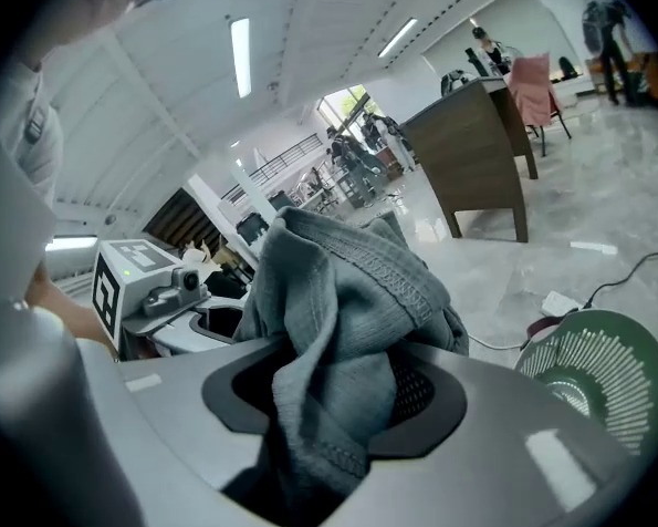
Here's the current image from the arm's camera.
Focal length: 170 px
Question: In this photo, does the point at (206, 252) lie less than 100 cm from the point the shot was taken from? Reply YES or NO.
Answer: NO.

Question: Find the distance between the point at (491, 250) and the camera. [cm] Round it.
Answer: Depth: 64 cm.

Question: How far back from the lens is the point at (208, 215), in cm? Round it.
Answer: Maybe 279 cm.

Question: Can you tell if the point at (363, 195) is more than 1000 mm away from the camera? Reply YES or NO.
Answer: YES.

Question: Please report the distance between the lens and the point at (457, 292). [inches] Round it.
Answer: Depth: 26 in.

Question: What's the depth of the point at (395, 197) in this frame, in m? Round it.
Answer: It's about 2.34 m away.

